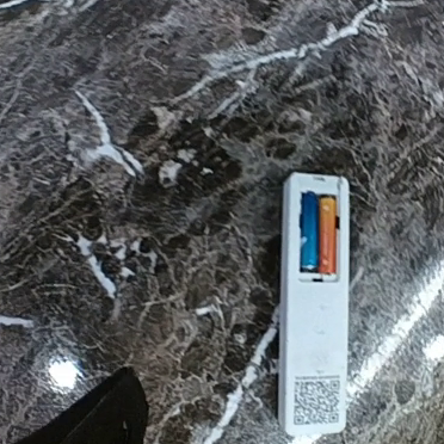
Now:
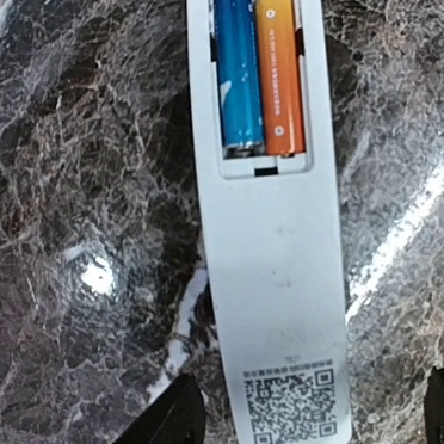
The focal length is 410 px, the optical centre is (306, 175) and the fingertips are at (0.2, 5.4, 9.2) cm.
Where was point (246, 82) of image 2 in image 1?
[312, 238]
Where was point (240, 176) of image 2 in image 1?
[306, 280]
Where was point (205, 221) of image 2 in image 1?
[287, 298]
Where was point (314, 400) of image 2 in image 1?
[328, 398]
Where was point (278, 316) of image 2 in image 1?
[316, 348]
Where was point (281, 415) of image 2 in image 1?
[310, 405]
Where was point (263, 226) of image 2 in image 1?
[313, 304]
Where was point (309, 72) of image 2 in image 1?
[341, 237]
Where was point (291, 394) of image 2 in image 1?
[317, 392]
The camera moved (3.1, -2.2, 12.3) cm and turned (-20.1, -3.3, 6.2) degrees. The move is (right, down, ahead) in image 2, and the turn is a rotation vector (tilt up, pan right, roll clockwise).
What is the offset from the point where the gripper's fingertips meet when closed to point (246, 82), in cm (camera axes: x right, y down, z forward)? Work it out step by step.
In image 1: (312, 238)
Lens distortion: small
With the camera's turn undone = (312, 238) rotated by (20.1, 3.3, -6.2) degrees = (335, 90)
Shift in x = 335 - 246 = 89 px
Pixels from centre = 335 - 306 = 29 px
Depth = (focal length · move right - pixels from centre · move ahead) / shift = (410 · 3.1 - 29 · 12.3) / 89 = (1271 - 356.7) / 89 = 914.3 / 89 = 10.3 cm
Right of the camera = (x - centre x) · depth / focal length = (246 - 306) · 10.3 / 410 = -1.5 cm
Down from the camera = (y - centre y) · depth / focal length = (82 - 175) · 10.3 / 410 = -2.3 cm
From the fingertips = (right, down, depth) - fingertips = (-1.5, -2.3, 10.3) - (0.2, 5.4, 9.2) = (-1.7, -7.7, 1.1) cm
Between the fingers? no
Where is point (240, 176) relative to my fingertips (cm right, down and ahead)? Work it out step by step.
In image 1: (306, 280)
Lens distortion: small
With the camera's turn undone = (306, 280) rotated by (20.1, 3.3, -6.2) degrees = (333, 132)
Shift in x = 333 - 240 = 93 px
Pixels from centre = 333 - 306 = 27 px
Depth = (focal length · move right - pixels from centre · move ahead) / shift = (410 · 3.1 - 27 · 12.3) / 93 = (1271 - 332.1) / 93 = 938.9 / 93 = 10.1 cm
Right of the camera = (x - centre x) · depth / focal length = (240 - 306) · 10.1 / 410 = -1.6 cm
Down from the camera = (y - centre y) · depth / focal length = (176 - 175) · 10.1 / 410 = 0.0 cm
From the fingertips = (right, down, depth) - fingertips = (-1.6, 0.0, 10.1) - (0.2, 5.4, 9.2) = (-1.8, -5.4, 0.9) cm
Between the fingers? no
